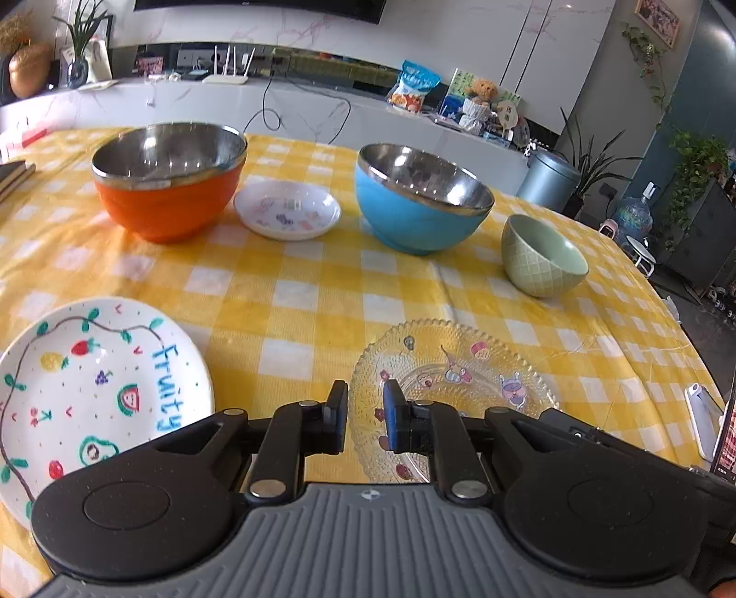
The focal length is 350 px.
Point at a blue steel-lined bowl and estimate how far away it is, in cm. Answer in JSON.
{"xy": [417, 200], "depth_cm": 24.0}
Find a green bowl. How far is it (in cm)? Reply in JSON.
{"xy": [543, 264], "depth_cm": 26.9}
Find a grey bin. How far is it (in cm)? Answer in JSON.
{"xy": [550, 181], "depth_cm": 132.2}
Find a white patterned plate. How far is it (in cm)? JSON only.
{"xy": [98, 378], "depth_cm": 13.7}
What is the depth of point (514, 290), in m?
0.315
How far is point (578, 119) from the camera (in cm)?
150.3
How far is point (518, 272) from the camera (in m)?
0.296
